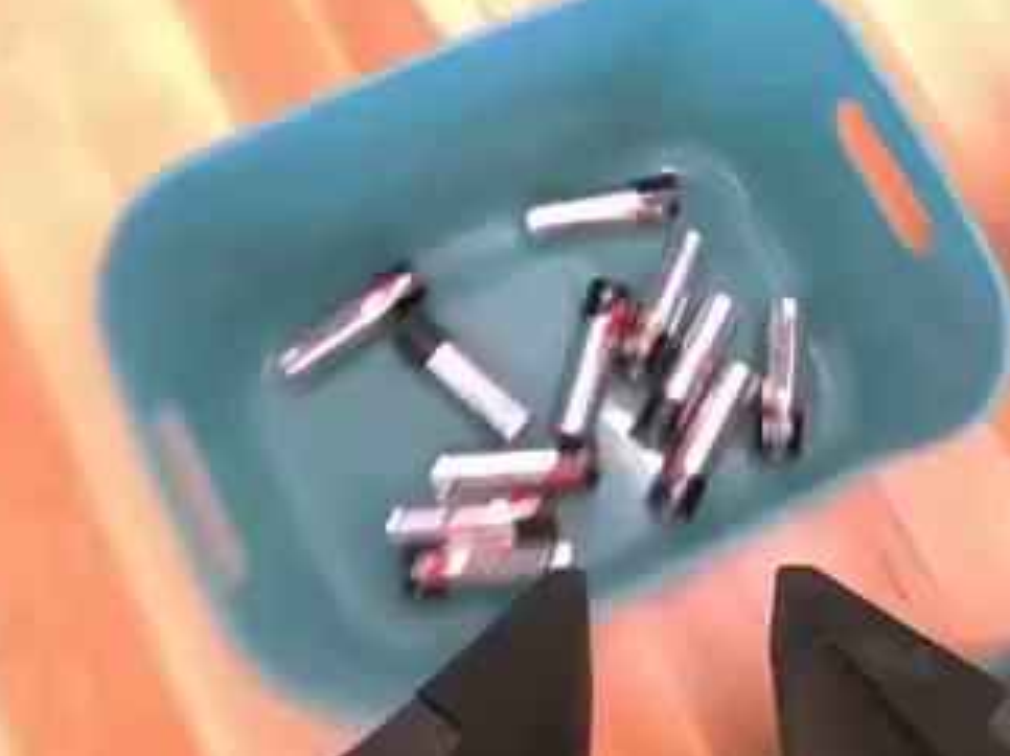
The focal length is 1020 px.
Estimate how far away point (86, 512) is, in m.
0.306
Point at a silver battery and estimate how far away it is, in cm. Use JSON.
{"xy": [635, 205], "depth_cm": 32.4}
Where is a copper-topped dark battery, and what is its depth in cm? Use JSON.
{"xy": [704, 340], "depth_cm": 32.1}
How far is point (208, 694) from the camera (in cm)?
29.6
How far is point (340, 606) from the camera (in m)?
0.302
